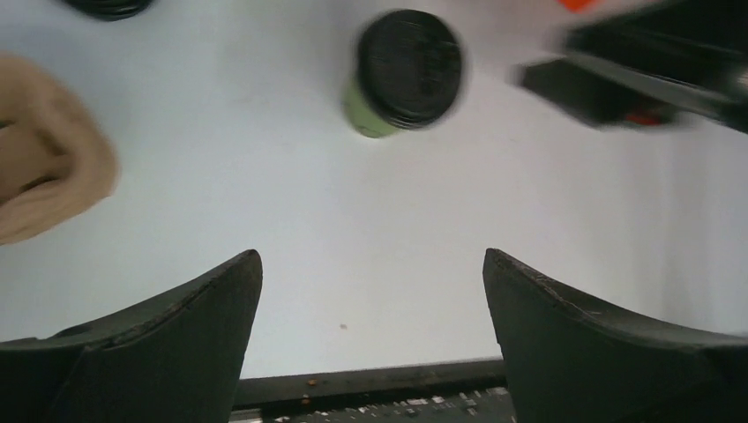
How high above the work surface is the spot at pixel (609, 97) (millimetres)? 149 millimeters.
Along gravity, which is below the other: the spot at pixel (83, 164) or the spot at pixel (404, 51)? The spot at pixel (83, 164).
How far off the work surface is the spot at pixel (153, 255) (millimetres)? 0 millimeters.
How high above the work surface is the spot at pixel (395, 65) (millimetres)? 116 millimeters.
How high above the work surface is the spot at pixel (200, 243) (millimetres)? 0 millimeters.
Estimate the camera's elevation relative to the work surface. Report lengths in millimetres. 364 millimeters.
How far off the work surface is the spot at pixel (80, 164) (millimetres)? 75 millimeters.
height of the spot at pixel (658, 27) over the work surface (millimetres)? 228 millimeters.
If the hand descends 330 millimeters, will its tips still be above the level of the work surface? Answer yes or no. No.
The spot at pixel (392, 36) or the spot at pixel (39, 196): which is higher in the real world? The spot at pixel (392, 36).
